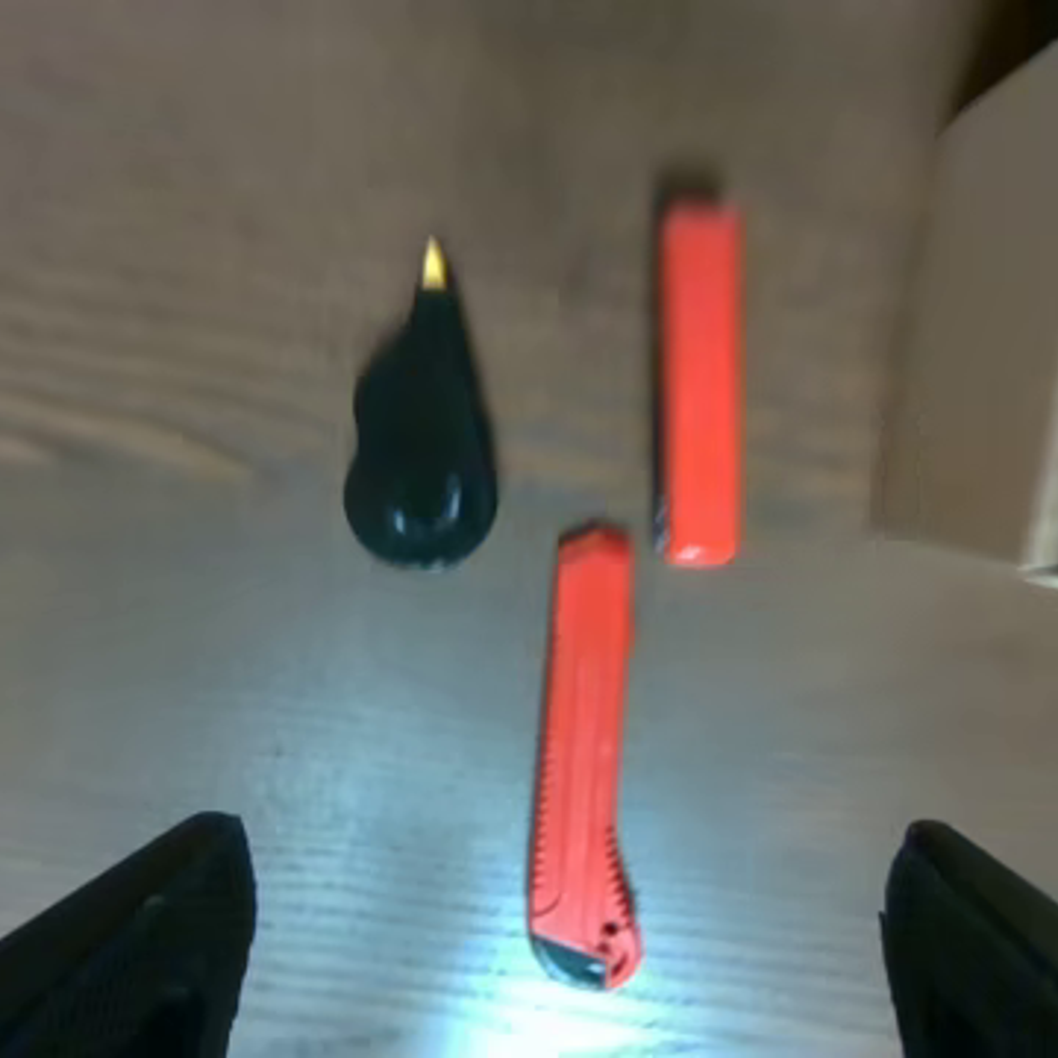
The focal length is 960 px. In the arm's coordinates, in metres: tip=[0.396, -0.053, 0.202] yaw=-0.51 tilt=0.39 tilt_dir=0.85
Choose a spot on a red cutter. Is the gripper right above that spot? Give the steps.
Red cutter: at (580, 909)
Going straight down, the gripper lands at: (505, 587)
Gap right in the image ≈ 0.024 m
Gap up in the image ≈ -0.104 m
Image right, in the arm's axes = (cos(yaw), sin(yaw)) = (cos(-0.51), sin(-0.51)) = (0.873, -0.488)
Image up, in the arm's axes = (-sin(yaw), cos(yaw)) = (0.488, 0.873)
Move = gap right × image right + gap up × image up = 0.024 × (0.873, -0.488) + (-0.104) × (0.488, 0.873) = (-0.030, -0.103) m
New position = tip + move = (0.396, -0.053) + (-0.030, -0.103) = (0.366, -0.156) m
Distance to move = √((-0.030)² + (-0.103)²) = 0.107 m
Lined up (within 0.02 m)? 0.107 ≥ 0.02, so no
